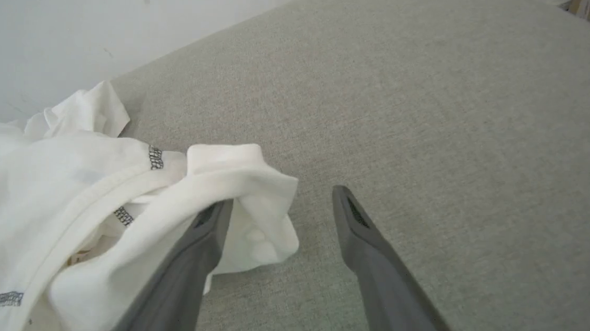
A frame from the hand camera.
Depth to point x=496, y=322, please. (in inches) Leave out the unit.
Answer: 4.5
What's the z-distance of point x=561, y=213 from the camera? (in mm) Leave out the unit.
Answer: 130
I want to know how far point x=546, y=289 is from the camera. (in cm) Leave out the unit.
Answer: 11.6
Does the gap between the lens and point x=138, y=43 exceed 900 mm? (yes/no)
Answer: No.
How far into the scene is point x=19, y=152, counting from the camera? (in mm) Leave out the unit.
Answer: 155
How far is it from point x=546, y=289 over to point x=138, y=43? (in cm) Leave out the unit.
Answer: 62.2
